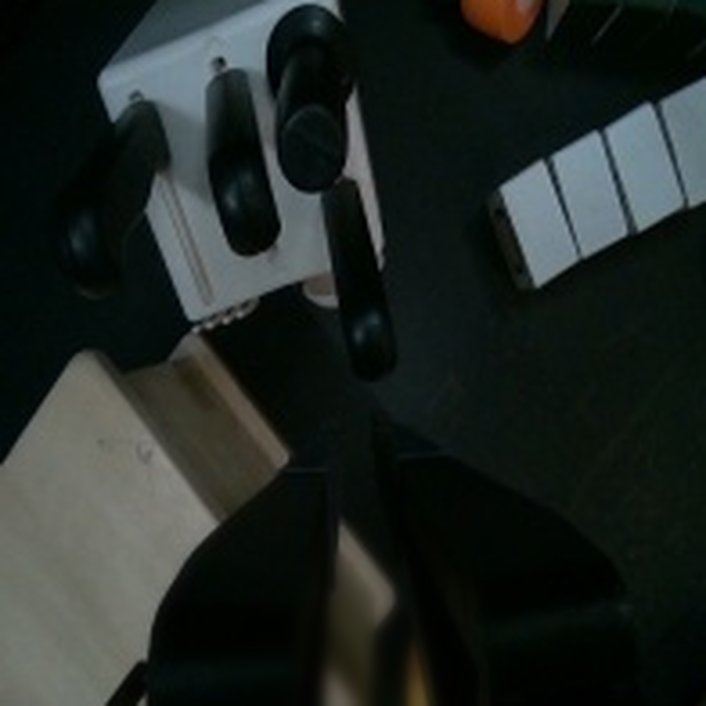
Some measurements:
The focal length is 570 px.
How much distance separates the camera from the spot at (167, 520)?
18.6 cm.
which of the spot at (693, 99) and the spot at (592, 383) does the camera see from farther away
The spot at (592, 383).
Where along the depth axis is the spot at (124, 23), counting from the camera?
29.1 cm.
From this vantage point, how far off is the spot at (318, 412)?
29.3 cm.
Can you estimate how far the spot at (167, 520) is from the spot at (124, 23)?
20.9 cm.
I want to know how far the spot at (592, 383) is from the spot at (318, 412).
13.7 cm.
